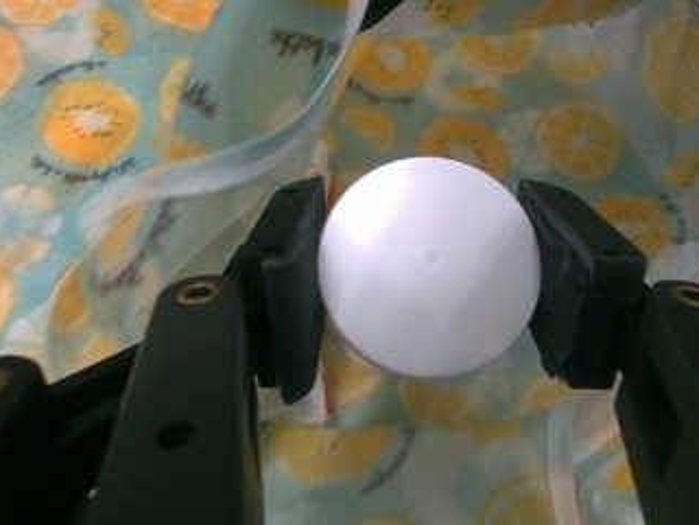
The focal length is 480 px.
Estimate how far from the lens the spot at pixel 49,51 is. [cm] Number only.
25.7

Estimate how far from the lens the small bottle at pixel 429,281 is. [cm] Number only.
7.5

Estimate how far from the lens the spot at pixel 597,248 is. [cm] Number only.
6.8

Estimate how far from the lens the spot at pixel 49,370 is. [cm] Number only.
20.9

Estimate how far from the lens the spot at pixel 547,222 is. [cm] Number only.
8.0

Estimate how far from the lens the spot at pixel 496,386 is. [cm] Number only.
20.8

